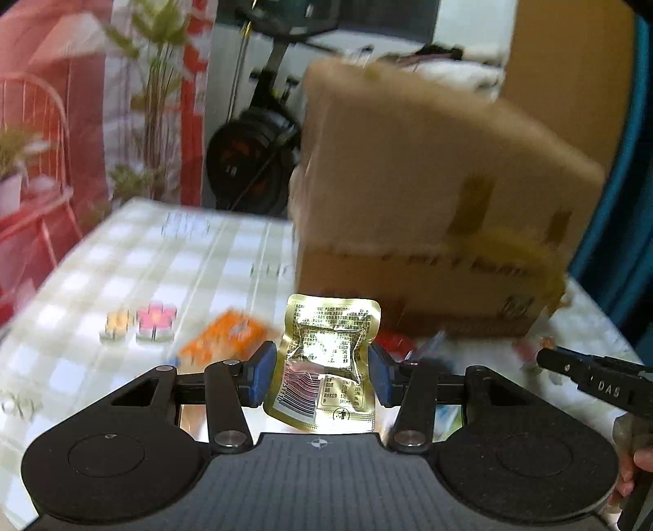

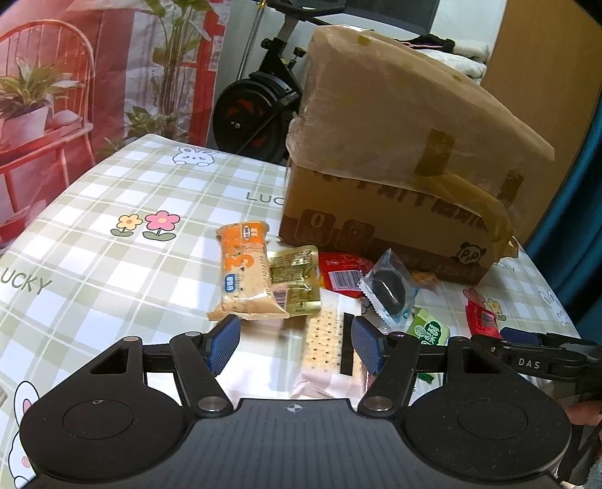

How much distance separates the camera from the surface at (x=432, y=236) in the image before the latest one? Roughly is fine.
~233mm

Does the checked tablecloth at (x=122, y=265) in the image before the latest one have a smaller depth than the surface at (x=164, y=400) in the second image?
No

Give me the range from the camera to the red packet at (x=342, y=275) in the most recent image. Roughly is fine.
~280mm

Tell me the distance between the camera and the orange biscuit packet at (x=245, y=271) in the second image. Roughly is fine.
~230mm

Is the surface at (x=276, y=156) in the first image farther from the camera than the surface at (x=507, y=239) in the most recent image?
Yes

